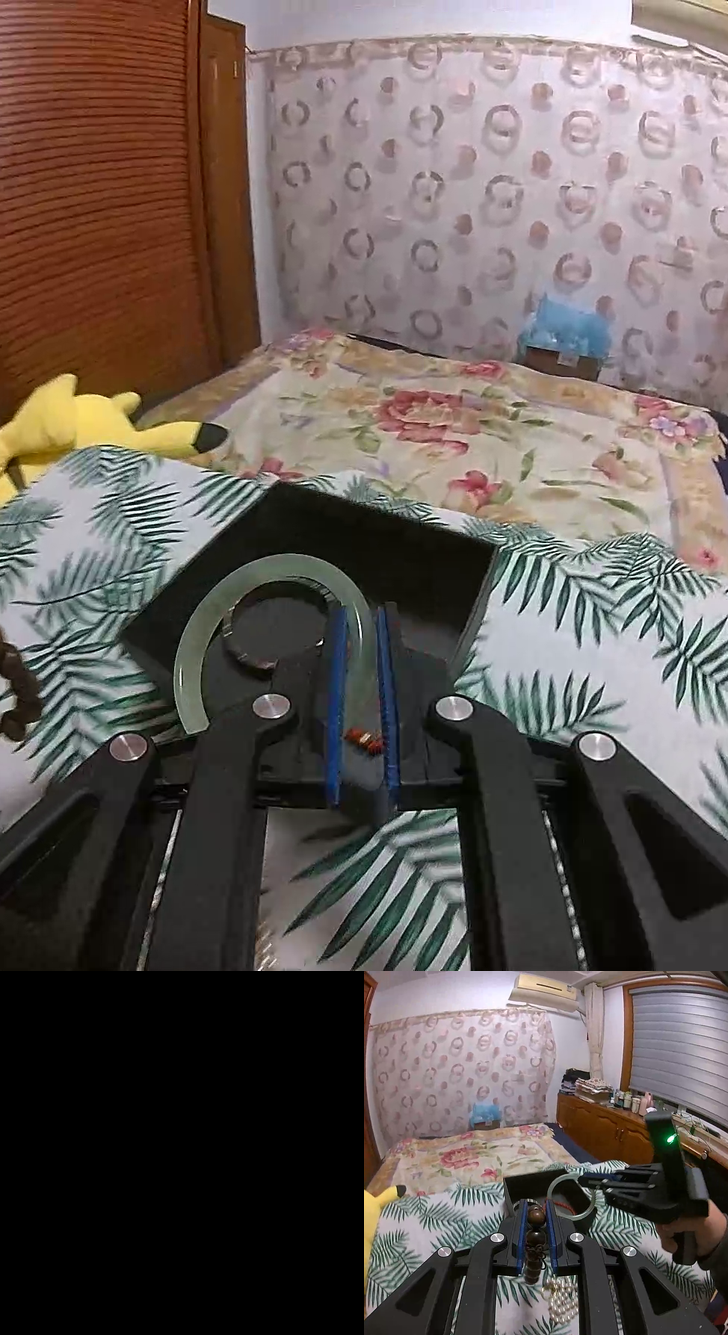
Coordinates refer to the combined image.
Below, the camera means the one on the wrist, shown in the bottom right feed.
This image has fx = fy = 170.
how far away is point <494, 1069> from the camera in this shot
(in centimeters) Number only.
179.8
how far away is the leaf-print cloth at pixel <439, 1223> from the camera in this shot
(in centimeters) Number only.
25.6
how far away is point <497, 1268> from the camera in this shot
(in centimeters) Number only.
6.3
